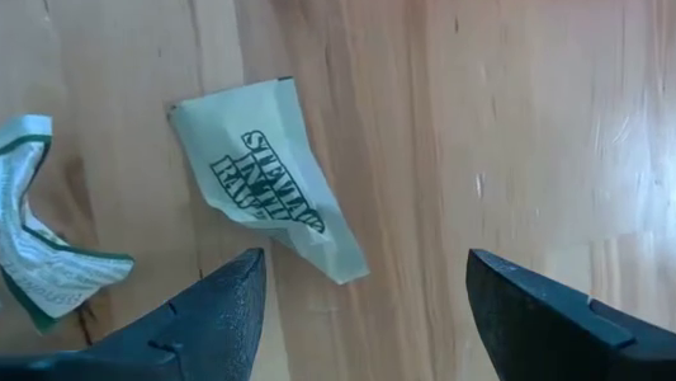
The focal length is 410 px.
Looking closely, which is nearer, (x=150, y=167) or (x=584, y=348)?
(x=584, y=348)

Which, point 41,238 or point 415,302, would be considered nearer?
point 41,238

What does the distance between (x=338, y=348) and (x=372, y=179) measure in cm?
5.1

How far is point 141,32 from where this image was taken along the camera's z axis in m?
0.104

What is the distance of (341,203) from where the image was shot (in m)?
0.119

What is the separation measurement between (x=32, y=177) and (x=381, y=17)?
0.097 m

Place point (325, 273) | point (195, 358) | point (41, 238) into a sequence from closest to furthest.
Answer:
1. point (195, 358)
2. point (41, 238)
3. point (325, 273)

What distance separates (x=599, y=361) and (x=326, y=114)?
0.083 metres

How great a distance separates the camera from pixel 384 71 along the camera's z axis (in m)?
0.119

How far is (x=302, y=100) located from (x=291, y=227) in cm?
3.5

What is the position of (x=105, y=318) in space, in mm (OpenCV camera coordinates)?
(-62, 34, 107)

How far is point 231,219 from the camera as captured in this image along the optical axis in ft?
0.348

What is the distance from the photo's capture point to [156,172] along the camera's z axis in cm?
10.7

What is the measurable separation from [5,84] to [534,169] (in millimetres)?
149

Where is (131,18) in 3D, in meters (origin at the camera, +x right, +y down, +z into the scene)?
(-0.053, -0.044, 0.103)

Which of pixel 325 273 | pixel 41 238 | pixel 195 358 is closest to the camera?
pixel 195 358

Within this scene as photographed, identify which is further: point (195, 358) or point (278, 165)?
point (278, 165)

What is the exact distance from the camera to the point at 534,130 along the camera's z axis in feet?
0.428

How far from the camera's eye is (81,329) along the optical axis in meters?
0.106

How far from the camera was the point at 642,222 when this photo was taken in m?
0.142

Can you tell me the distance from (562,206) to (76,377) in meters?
0.138

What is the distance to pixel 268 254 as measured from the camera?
0.377 ft

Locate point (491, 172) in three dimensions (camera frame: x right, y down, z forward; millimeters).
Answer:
(47, -6, 128)
